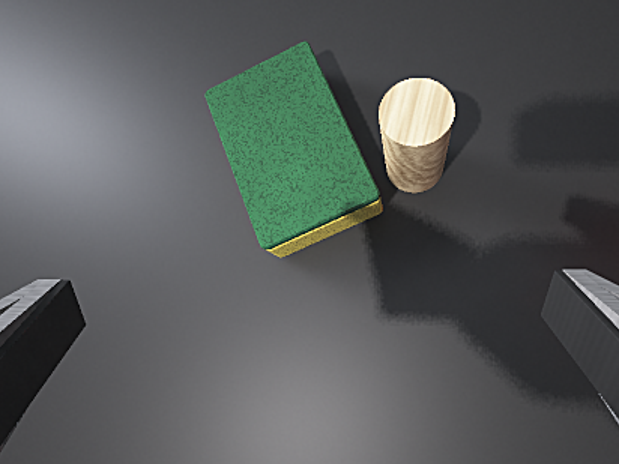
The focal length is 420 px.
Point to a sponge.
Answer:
[292, 152]

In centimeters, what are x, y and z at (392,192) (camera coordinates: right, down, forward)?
(5.1, -2.4, 25.3)

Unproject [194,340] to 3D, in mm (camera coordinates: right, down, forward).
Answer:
(-72, 68, 263)

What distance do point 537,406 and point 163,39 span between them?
0.346 meters

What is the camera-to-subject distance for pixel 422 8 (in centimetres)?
27.6

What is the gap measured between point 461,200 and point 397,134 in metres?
0.077

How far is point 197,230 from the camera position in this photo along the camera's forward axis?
0.915 ft

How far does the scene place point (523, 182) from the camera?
0.777ft

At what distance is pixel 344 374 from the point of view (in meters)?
0.237

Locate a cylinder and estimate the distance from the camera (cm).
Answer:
(416, 132), 18.7 cm

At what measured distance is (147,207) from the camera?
0.957 feet

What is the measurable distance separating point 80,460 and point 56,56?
301 mm

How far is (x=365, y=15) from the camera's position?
285mm

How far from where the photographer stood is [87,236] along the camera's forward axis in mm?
298

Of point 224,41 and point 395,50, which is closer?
point 395,50

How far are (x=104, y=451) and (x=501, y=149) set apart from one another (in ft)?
0.998

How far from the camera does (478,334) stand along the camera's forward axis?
0.225 m
